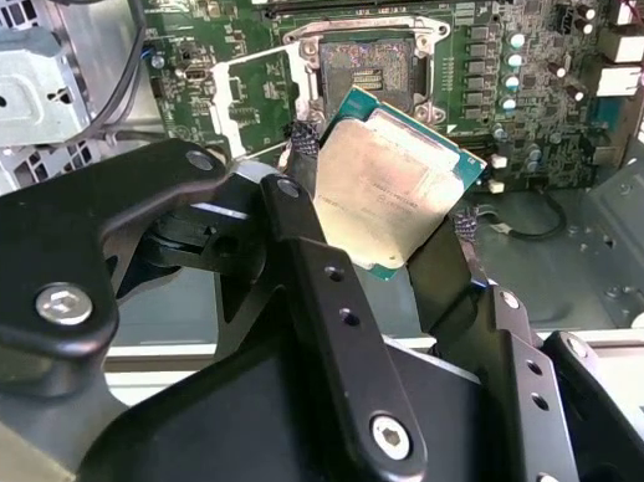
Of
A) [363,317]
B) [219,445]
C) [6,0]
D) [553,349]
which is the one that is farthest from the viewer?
[6,0]

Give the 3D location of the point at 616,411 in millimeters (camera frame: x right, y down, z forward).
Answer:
(57, 33, 93)

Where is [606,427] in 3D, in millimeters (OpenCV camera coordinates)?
(55, 36, 93)

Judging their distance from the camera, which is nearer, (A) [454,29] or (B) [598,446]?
(B) [598,446]

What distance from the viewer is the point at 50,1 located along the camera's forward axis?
1.017ft

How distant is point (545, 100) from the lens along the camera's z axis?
1.044 ft

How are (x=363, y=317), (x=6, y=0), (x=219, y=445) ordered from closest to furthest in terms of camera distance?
(x=219, y=445), (x=363, y=317), (x=6, y=0)

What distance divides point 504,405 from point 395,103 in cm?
27.0

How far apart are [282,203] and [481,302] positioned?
0.05 metres

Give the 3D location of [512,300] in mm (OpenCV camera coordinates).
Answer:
(46, 14, 119)

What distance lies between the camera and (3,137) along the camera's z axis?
0.868ft

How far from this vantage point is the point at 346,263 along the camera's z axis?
0.298 feet

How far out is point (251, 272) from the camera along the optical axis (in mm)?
113

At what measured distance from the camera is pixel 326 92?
0.32m

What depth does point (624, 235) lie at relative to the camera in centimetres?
26.9

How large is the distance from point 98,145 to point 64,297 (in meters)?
0.35

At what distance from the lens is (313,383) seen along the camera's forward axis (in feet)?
0.23

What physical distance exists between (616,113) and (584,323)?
151 millimetres

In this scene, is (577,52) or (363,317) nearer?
(363,317)

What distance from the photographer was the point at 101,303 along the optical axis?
0.217 ft

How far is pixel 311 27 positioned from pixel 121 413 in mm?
281

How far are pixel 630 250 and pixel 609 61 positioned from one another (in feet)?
0.37

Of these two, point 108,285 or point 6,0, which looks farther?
point 6,0
